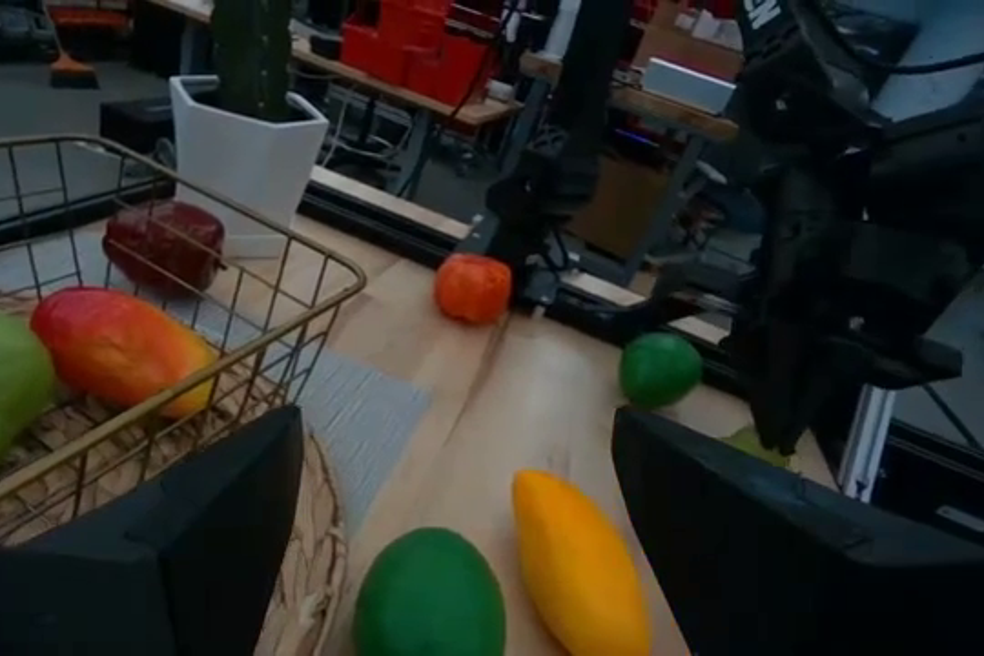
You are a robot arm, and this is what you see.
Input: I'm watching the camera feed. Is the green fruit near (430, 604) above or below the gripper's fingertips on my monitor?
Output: below
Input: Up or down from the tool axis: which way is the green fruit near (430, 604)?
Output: down
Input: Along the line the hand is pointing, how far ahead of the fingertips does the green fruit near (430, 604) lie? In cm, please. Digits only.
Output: 10.0
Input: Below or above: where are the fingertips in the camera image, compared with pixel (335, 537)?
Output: above
